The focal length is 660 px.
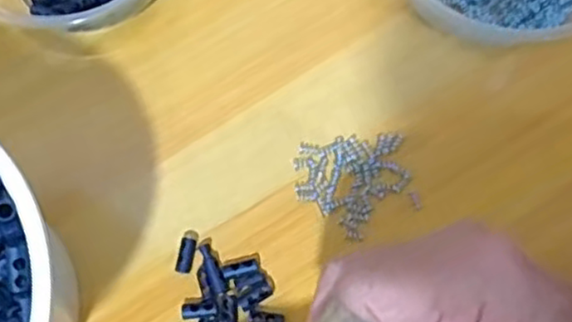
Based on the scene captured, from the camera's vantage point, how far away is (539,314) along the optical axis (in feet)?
0.721

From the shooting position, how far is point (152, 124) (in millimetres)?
362

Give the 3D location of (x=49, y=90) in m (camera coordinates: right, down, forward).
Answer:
(-0.132, -0.039, 0.367)

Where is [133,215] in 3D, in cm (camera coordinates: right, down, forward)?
(-8.1, 2.9, 35.2)

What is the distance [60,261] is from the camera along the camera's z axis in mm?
346

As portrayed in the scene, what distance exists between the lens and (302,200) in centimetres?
35.3

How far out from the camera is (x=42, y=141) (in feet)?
1.169

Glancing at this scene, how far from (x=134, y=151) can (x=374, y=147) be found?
13.0cm

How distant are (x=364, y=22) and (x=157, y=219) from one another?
0.159 meters

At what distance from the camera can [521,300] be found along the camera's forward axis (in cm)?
21.9

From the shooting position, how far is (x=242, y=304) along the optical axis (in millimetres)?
338

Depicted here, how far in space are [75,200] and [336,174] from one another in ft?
0.460

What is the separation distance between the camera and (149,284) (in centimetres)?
34.5

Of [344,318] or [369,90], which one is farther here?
[369,90]

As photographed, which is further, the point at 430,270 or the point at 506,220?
the point at 506,220

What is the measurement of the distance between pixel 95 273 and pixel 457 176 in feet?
0.649

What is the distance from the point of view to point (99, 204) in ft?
1.158

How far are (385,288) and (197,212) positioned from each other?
153 millimetres

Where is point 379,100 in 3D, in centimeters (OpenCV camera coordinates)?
(5.2, -3.3, 36.4)

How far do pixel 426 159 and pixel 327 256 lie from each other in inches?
2.92

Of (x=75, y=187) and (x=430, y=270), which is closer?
(x=430, y=270)
